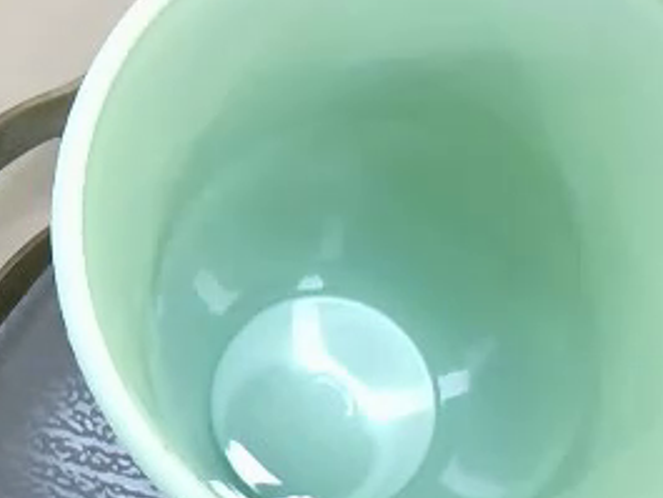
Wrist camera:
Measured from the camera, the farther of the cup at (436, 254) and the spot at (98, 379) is the cup at (436, 254).
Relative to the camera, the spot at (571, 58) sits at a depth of 0.12 meters.
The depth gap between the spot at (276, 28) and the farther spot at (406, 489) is 0.10 meters.
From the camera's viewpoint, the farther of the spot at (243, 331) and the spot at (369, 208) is the spot at (243, 331).
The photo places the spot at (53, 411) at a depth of 0.24 meters.
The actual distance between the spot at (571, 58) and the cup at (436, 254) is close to 0.08 meters.
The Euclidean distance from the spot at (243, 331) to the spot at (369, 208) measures 0.06 meters.
